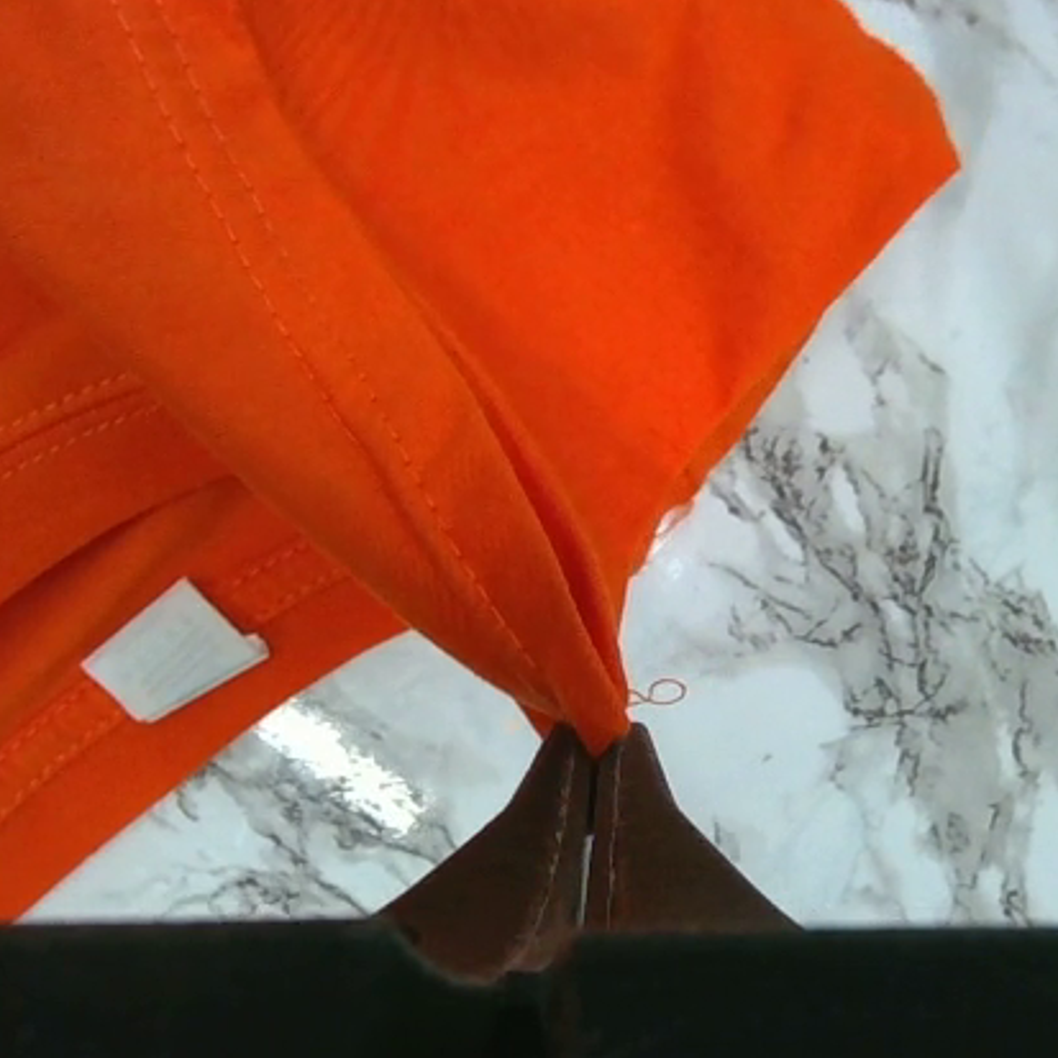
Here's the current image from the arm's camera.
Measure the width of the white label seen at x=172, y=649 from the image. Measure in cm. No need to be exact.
About 3 centimetres, judging by the image.
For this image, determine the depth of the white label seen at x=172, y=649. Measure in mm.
Around 196 millimetres.
